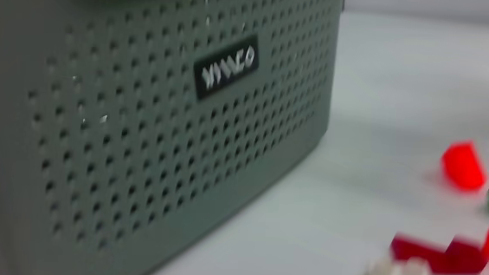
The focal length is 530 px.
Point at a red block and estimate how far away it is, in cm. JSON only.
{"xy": [461, 167], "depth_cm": 37.7}
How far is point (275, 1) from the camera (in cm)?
32.2
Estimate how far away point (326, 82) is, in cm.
41.8
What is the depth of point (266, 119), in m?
0.347
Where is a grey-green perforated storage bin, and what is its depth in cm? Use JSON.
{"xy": [106, 152], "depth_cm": 24.5}
